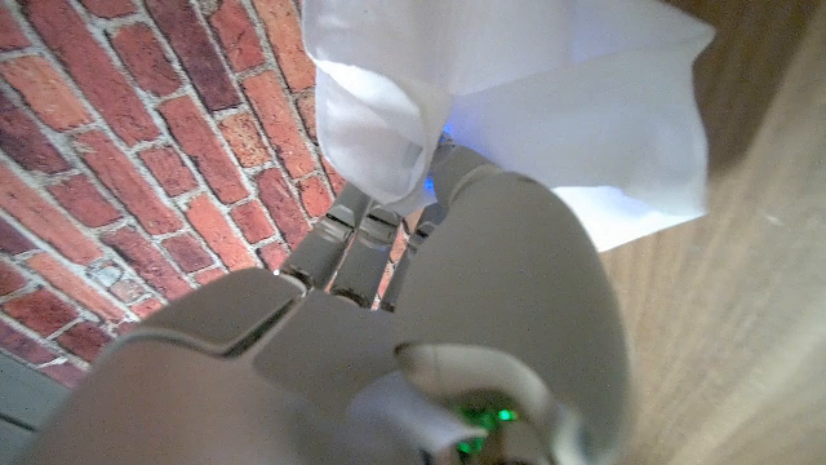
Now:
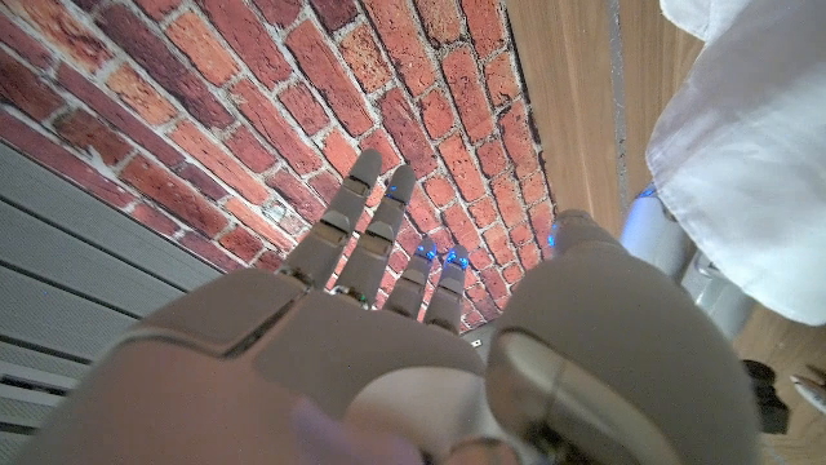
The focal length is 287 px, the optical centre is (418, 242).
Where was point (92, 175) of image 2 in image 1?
out of view
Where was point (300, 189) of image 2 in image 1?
[148, 250]
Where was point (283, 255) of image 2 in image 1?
[108, 327]
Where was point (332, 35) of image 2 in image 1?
[212, 113]
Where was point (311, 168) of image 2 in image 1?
[168, 229]
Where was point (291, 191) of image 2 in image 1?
[134, 252]
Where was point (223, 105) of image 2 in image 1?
[59, 150]
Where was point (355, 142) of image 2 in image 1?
[226, 209]
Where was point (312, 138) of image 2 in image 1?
[174, 199]
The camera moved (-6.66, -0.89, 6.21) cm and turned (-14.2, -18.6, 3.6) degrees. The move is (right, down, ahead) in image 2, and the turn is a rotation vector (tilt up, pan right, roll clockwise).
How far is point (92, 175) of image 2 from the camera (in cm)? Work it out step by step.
In image 1: out of view, so can't triangulate
Depth ~ 51.8 cm
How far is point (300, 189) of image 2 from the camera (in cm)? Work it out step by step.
In image 1: (148, 250)
Lens distortion: small
Corrected for the turn = (148, 250) rotated by (14.2, 18.6, -3.6) degrees = (283, 194)
Disparity in x = 283 - 300 = -17 px
Pixels from centre = 283 - 418 = -135 px
Depth = (focal length * move right - pixels from centre * move ahead) / disparity = (287 * (-6.66) - (-135) * 6.21) / (-17) = (-1911.42 - (-838.35)) / (-17) = -1073.07 / (-17) = 63.1 cm
